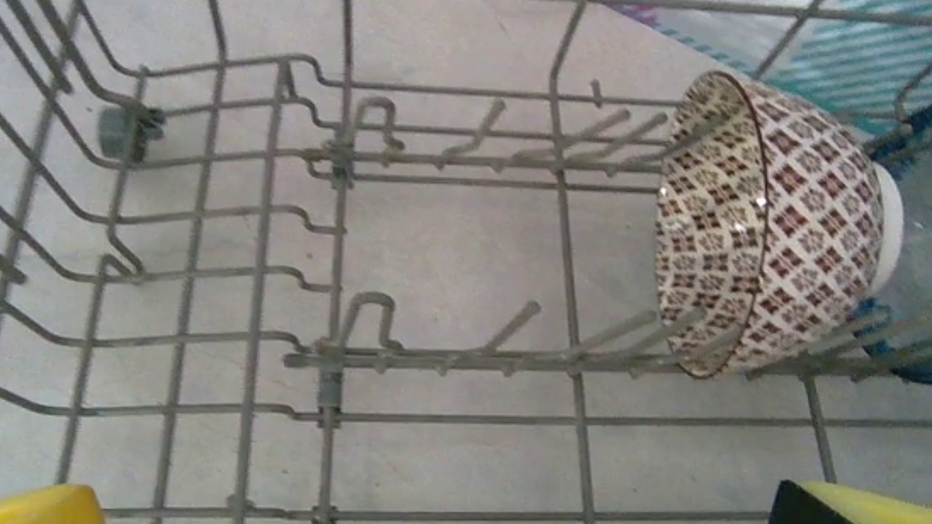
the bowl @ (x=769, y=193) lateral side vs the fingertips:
right
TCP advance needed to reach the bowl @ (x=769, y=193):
4.8 inches
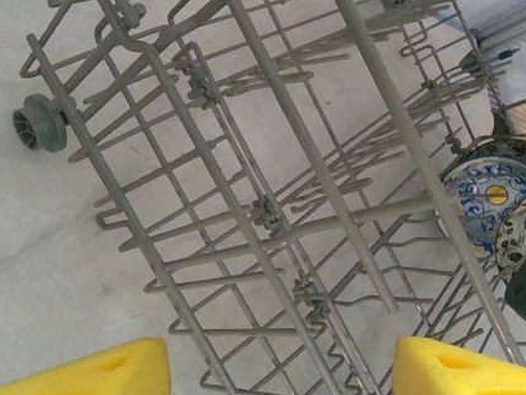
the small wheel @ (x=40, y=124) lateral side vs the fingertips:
left
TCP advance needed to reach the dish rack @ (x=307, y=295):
9.1 inches
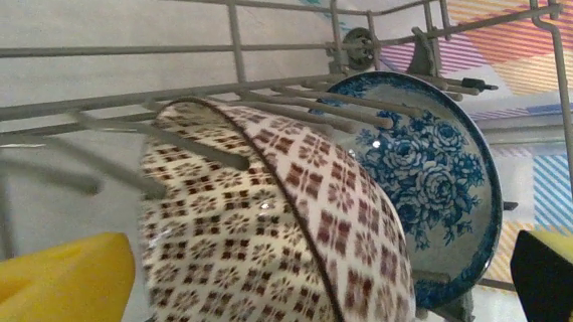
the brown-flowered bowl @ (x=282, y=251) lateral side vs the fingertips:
left
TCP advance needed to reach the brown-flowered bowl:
2.0 inches
